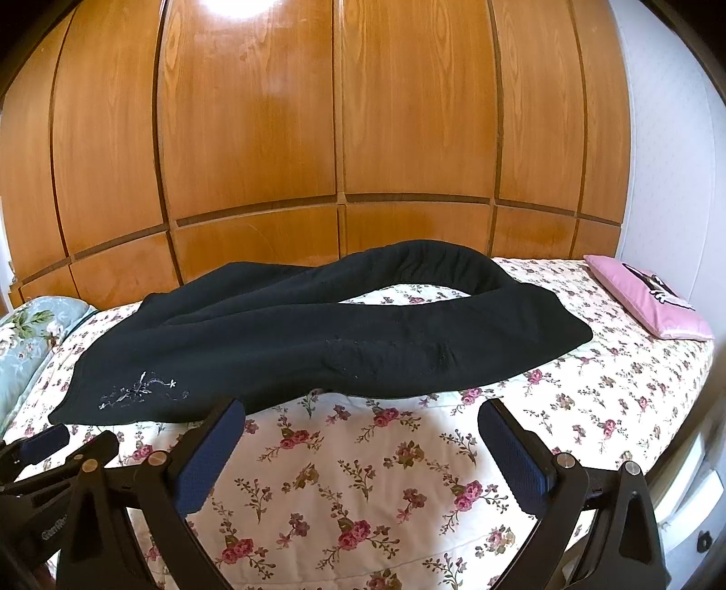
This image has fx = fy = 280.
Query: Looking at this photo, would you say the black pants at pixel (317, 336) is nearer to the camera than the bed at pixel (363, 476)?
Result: no
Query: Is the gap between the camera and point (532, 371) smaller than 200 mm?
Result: no
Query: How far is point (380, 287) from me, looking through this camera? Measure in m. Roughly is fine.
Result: approx. 0.46 m
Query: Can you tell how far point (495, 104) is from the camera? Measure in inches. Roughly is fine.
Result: approx. 17 in
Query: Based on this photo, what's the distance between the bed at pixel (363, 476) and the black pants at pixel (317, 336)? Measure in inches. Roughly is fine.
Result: approx. 7 in
